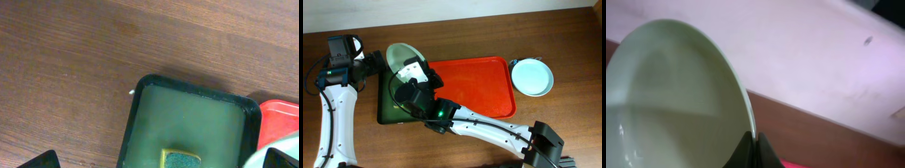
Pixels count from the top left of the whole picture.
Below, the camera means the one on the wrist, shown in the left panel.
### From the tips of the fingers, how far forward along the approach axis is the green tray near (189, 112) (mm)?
Roughly 208 mm.

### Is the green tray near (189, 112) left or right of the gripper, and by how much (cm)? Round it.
Something like 4 cm to the right.

